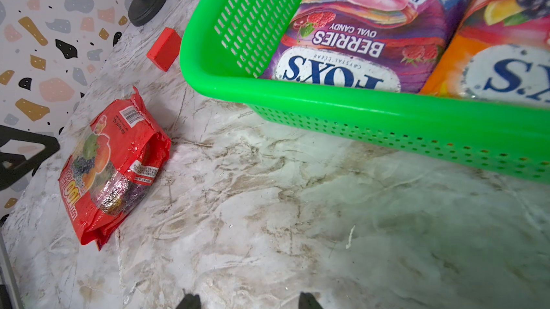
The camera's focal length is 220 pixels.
If the basket at pixel (x=504, y=138) were slid sideways to the nearer side edge of the photo, which edge would it reach, right or left? Answer: right
Pulling the red candy bag at pixel (x=118, y=157) toward the side edge of the photo it's farthest from: left or right? Answer: right
